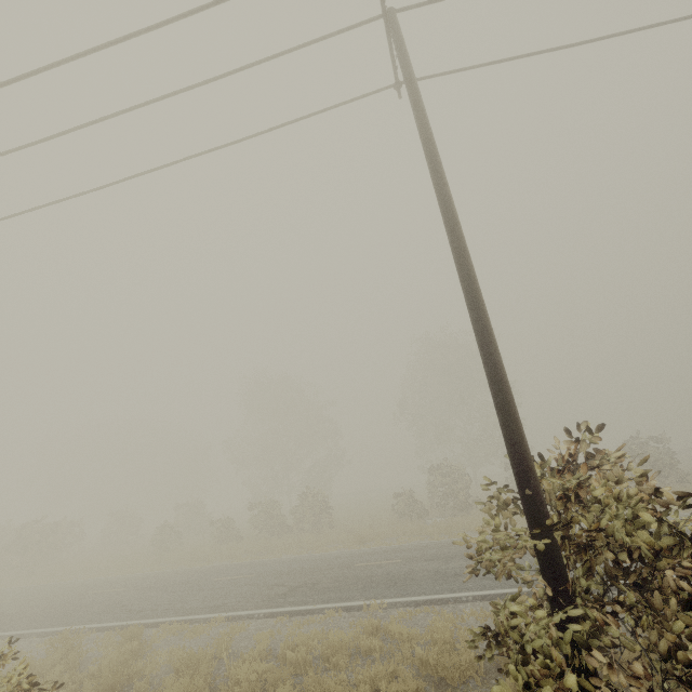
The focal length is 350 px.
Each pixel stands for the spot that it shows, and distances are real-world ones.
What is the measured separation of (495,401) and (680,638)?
2616mm

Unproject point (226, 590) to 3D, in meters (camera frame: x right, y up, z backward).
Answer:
(-4.23, -8.67, -12.24)

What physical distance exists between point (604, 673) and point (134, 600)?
15194 millimetres

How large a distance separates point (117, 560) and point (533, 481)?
91.1ft

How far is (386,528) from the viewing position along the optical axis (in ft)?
70.5

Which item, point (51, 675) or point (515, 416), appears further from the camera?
point (51, 675)

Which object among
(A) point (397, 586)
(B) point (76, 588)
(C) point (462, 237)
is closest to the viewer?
(C) point (462, 237)

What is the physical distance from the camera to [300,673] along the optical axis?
6789mm

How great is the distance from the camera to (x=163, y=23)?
6250 millimetres

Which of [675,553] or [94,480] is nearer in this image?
[675,553]

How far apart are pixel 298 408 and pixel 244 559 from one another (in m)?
26.7

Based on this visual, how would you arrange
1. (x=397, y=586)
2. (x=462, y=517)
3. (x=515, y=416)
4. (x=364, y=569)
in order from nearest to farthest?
(x=515, y=416) → (x=397, y=586) → (x=364, y=569) → (x=462, y=517)

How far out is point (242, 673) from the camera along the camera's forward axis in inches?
250

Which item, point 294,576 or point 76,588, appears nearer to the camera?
point 294,576

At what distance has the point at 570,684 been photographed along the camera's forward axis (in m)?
3.21

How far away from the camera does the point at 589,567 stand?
12.9 feet

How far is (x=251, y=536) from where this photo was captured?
78.6 ft

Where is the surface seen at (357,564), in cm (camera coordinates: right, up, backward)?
(43, -829, -1309)
